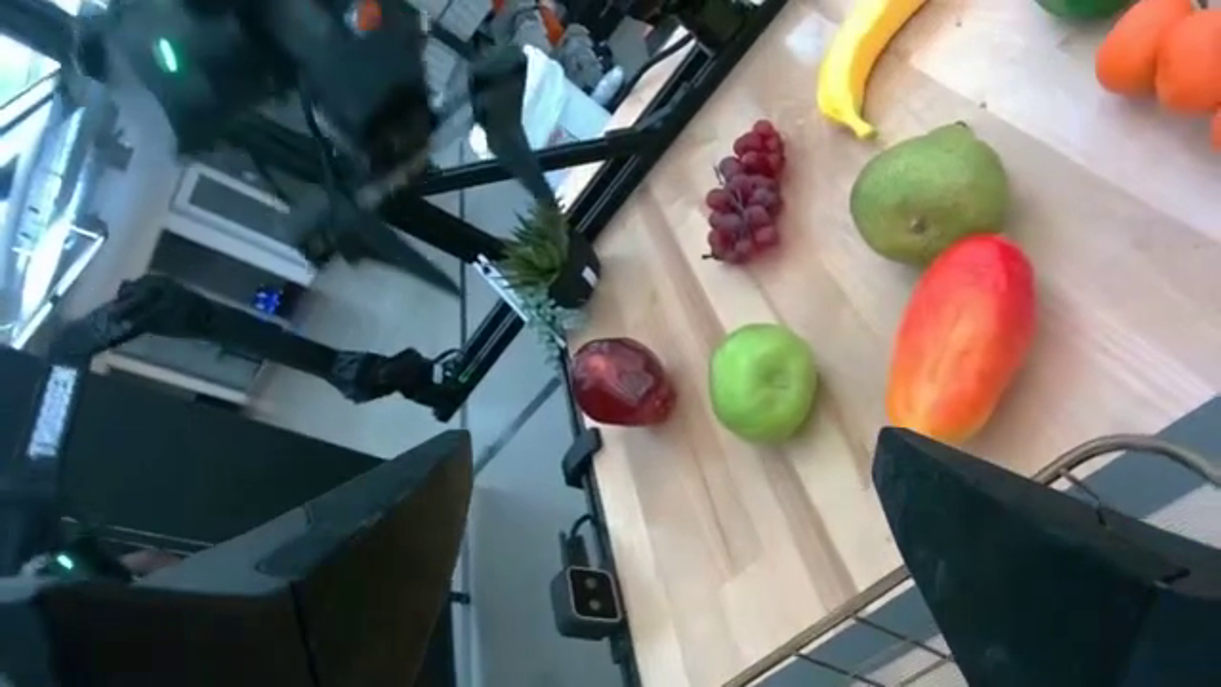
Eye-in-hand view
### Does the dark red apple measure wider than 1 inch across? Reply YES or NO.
YES.

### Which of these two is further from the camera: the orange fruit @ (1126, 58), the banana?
The banana, it's more distant.

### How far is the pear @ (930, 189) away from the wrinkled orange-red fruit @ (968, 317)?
3.1 inches

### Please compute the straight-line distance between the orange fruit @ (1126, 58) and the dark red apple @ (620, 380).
Just about 14.1 inches.

